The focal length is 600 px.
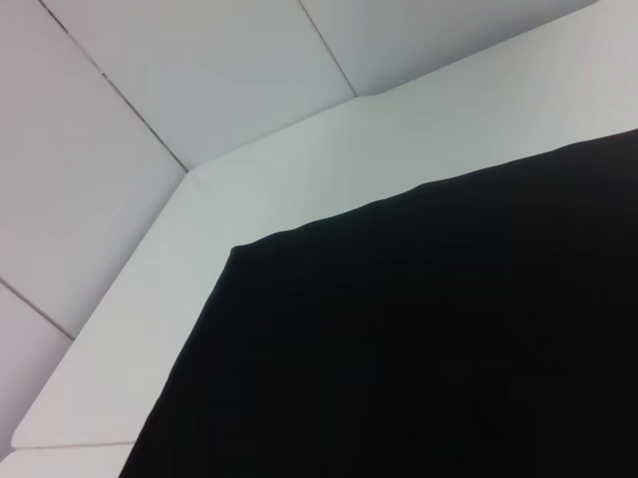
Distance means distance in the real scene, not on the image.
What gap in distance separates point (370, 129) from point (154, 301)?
1.281ft

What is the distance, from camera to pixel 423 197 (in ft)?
2.108

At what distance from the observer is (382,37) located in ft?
2.903

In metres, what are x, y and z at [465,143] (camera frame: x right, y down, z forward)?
(0.160, -0.110, 0.690)

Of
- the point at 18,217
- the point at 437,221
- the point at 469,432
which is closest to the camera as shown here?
the point at 469,432

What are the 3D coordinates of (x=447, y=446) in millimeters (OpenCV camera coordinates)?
(84, 142, 418)

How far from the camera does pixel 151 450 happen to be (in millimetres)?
600

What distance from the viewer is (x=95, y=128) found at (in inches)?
40.49

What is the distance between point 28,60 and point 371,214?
2.102 ft

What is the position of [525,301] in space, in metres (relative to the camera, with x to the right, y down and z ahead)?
(0.155, 0.047, 0.469)

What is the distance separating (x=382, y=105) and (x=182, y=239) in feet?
1.219

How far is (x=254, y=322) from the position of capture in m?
0.654

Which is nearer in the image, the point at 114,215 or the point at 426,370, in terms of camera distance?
the point at 426,370

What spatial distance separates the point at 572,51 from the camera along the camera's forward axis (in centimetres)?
70.5

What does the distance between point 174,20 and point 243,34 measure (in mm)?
113

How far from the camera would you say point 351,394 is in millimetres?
501

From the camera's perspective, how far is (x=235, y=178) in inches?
39.62

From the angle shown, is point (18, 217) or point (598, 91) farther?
point (18, 217)

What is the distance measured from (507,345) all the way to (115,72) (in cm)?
86.0

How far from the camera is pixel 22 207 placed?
2.968ft

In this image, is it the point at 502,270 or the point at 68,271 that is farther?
the point at 68,271

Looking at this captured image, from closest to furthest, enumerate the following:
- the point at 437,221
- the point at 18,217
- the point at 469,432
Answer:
the point at 469,432 → the point at 437,221 → the point at 18,217

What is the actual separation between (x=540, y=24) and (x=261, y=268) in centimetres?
49.1
